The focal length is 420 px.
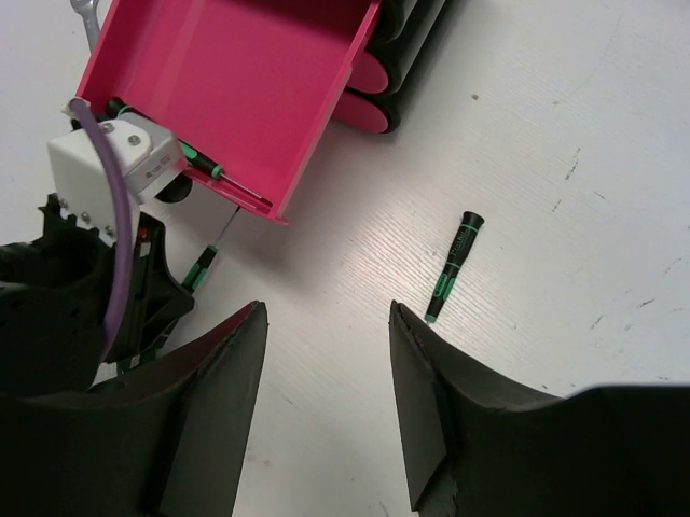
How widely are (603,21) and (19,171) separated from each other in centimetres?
60.3

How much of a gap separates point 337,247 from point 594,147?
0.247 meters

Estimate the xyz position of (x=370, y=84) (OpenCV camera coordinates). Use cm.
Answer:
(1.8, -13.3, 31.1)

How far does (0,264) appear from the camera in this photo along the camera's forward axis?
0.686 feet

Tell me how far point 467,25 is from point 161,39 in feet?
0.944

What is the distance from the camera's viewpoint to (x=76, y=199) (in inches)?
9.33

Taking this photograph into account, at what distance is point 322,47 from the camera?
27.6cm

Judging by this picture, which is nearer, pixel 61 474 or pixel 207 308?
pixel 61 474

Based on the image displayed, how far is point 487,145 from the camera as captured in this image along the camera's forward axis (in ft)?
1.267

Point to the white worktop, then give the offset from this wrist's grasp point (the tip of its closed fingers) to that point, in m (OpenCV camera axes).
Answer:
[562, 128], offset (0.204, -0.141, 0.233)

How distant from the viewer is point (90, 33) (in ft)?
1.512

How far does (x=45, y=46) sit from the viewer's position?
1.529ft

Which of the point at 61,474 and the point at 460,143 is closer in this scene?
the point at 61,474

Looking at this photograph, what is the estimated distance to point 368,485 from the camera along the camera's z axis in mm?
338

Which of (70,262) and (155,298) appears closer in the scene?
(70,262)

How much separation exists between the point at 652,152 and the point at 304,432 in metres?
0.389

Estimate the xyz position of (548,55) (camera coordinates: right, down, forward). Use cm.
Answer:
(19.4, -20.0, 39.9)

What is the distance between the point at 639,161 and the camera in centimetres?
36.8
